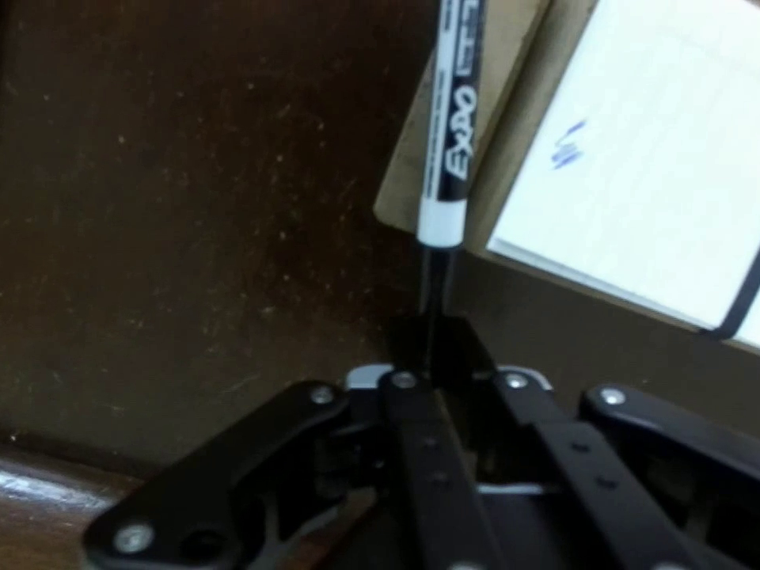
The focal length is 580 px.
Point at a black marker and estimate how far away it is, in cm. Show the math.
Pixel: (453, 134)
Endpoints: (423, 179), (469, 184)
Size in the image = sqrt((469 - 423)^2 + (184 - 179)^2) = 46 px
True size: about 1.1 cm
Depth = focal length * true size / size in the image = 580 * 1.1 / 46 = 13.9 cm
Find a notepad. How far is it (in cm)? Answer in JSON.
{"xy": [662, 159], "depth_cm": 14.6}
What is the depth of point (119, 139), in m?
0.16
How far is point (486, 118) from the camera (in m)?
0.15
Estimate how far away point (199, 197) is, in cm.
16.8
